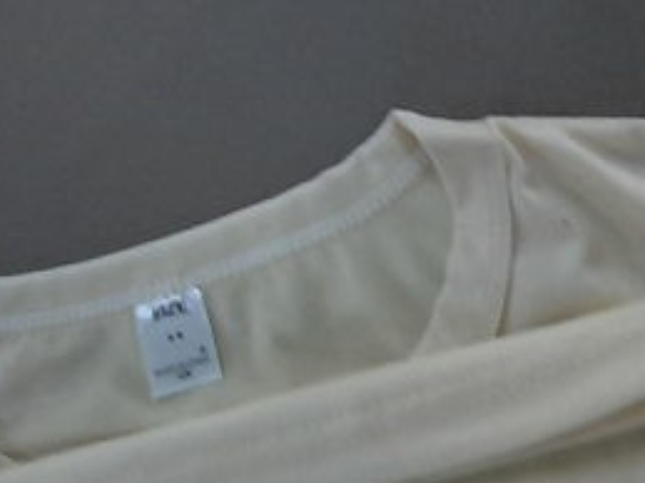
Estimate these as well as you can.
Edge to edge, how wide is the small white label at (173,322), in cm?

approximately 2.0 cm

